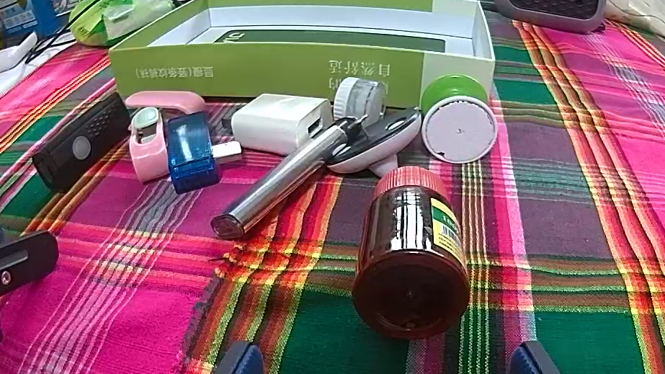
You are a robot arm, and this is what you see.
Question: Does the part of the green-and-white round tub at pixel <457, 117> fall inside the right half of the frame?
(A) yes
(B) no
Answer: (A) yes

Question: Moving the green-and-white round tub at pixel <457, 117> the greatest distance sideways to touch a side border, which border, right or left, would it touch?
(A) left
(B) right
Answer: (A) left

